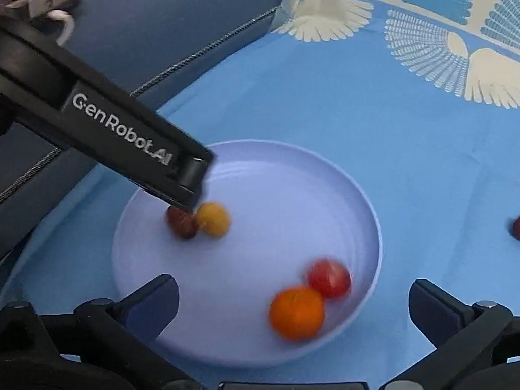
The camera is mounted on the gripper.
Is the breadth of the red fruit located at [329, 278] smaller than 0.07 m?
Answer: yes
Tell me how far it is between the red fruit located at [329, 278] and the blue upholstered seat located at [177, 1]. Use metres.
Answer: 0.338 m
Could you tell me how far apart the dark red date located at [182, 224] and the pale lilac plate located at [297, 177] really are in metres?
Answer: 0.108 m
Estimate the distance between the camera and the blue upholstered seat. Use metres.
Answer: 0.372 m
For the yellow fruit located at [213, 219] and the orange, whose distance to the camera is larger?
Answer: the yellow fruit
